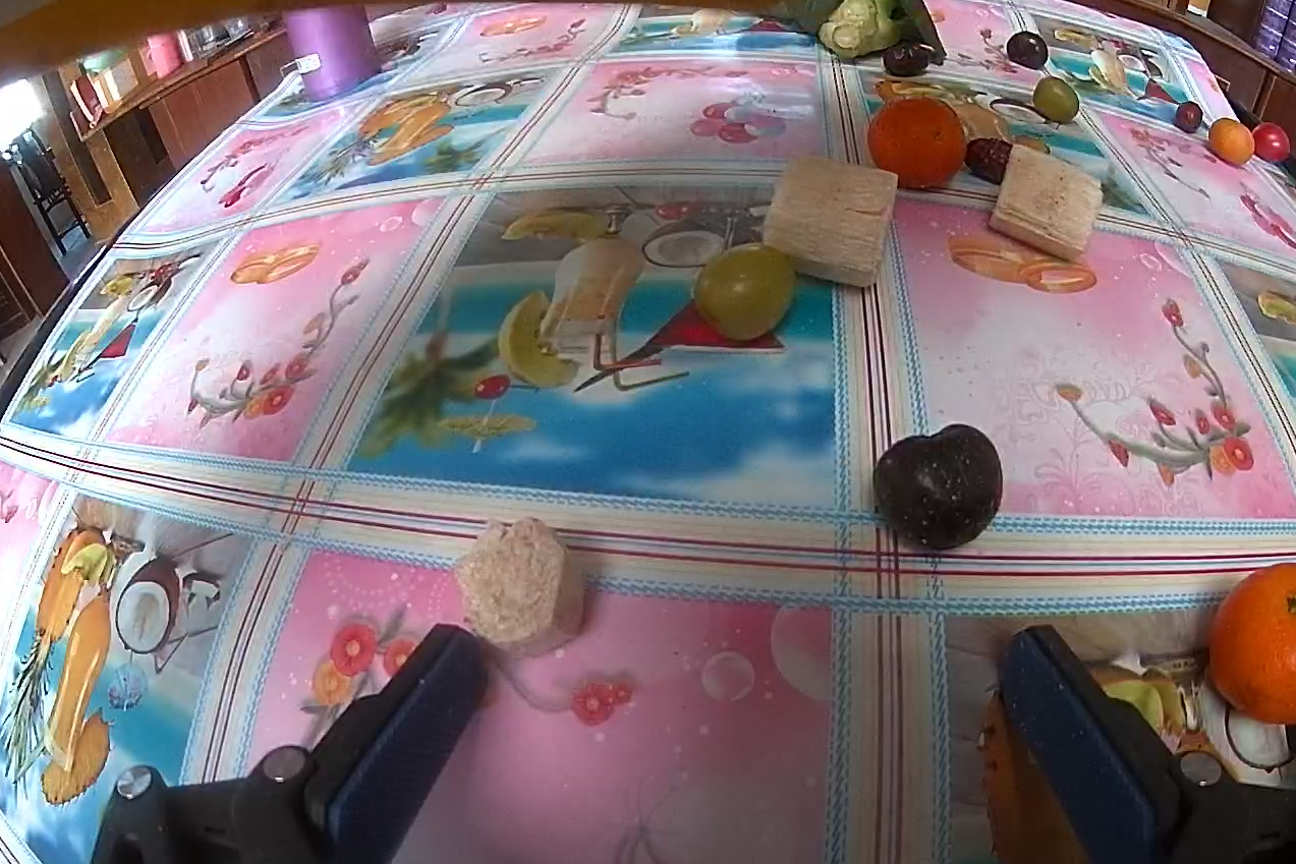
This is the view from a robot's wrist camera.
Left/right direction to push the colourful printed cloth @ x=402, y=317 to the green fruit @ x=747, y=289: right.
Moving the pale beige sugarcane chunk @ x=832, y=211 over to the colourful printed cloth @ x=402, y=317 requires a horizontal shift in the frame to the left.
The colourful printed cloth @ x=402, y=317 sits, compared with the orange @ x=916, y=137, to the left in the photo.
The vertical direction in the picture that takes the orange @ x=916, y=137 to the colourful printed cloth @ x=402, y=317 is down.
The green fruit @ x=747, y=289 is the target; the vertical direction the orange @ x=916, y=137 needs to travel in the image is down.
